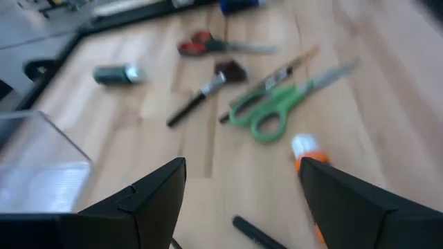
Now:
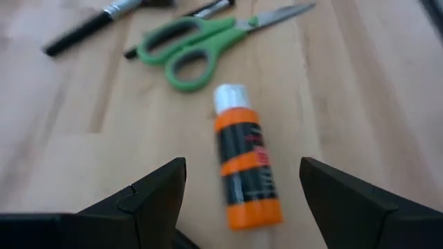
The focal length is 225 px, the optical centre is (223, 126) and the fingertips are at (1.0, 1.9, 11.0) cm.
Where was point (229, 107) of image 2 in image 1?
[304, 151]
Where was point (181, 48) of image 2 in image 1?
[258, 111]
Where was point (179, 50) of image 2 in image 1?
[258, 113]
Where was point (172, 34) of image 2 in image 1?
[250, 101]
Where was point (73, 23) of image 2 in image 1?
[181, 103]
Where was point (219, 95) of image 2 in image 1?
[295, 143]
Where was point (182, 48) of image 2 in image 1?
[259, 111]
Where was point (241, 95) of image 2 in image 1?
[313, 141]
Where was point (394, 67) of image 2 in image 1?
out of view
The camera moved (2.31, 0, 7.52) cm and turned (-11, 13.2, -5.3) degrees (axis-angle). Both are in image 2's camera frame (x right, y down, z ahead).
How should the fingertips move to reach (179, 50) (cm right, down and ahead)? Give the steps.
Match in image 1: (258, 113)
Lens distortion: small
With the camera's turn undone = (258, 113) rotated by (11, -13.2, 5.3) degrees = (209, 70)
Shift in x = 209 - 179 = 30 px
Pixels from centre = 209 - 223 = -14 px
Depth = (focal length * move right - pixels from centre * move ahead) / shift = (225 * 2.31 - (-14) * 7.52) / 30 = (519.75 - (-105.28)) / 30 = 625.03 / 30 = 20.8 cm
Right of the camera = (x - centre x) * depth / focal length = (179 - 223) * 20.8 / 225 = -4.1 cm
Down from the camera = (y - centre y) * depth / focal length = (50 - 126) * 20.8 / 225 = -7.0 cm
Offset = (right, down, depth) - fingertips = (-4.1, -7.0, 20.8) - (1.0, 1.9, 11.0) = (-5.1, -8.9, 9.8) cm
Between the fingers? no
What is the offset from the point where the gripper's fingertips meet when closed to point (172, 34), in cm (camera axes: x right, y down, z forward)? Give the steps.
Match in image 1: (250, 101)
Lens distortion: small
With the camera's turn undone = (250, 101) rotated by (11, -13.2, 5.3) degrees = (202, 56)
Shift in x = 202 - 172 = 30 px
Pixels from centre = 202 - 223 = -21 px
Depth = (focal length * move right - pixels from centre * move ahead) / shift = (225 * 2.31 - (-21) * 7.52) / 30 = (519.75 - (-157.92)) / 30 = 677.67 / 30 = 22.6 cm
Right of the camera: about -5.2 cm
Down from the camera: about -9.4 cm
Offset = (right, down, depth) - fingertips = (-5.2, -9.4, 22.6) - (1.0, 1.9, 11.0) = (-6.2, -11.3, 11.6) cm
Between the fingers? no
